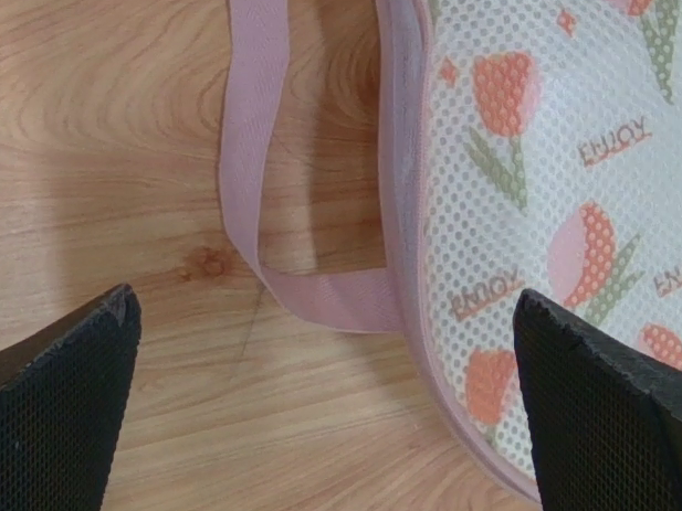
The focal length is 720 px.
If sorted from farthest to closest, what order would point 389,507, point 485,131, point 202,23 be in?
1. point 389,507
2. point 202,23
3. point 485,131

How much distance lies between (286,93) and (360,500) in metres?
0.139

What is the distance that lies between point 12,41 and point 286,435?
149 millimetres

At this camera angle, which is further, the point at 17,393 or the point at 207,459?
the point at 207,459

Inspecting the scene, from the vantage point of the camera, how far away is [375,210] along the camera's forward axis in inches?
9.35

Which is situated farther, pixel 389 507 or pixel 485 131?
pixel 389 507

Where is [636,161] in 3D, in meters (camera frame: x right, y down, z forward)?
(0.084, -0.027, 0.203)

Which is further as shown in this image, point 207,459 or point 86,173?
point 207,459

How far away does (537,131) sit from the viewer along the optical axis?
195 millimetres

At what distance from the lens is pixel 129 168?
0.216 metres

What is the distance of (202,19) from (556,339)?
150 millimetres

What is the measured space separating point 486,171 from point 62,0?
133 mm

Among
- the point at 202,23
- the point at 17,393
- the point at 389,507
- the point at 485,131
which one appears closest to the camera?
the point at 17,393

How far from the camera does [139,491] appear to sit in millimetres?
229

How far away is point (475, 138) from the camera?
0.194 metres

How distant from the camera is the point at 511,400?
20.7 cm

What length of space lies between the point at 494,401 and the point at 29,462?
140 mm

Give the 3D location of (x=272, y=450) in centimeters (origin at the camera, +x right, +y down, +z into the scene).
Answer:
(-2.3, 6.4, 23.9)

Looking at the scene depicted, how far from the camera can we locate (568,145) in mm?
197

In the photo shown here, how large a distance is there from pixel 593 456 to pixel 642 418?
18mm

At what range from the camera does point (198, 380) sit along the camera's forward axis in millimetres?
230

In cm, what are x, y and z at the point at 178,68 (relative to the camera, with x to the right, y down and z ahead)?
(-5.0, -5.7, 21.6)

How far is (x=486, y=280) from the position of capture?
20.0cm
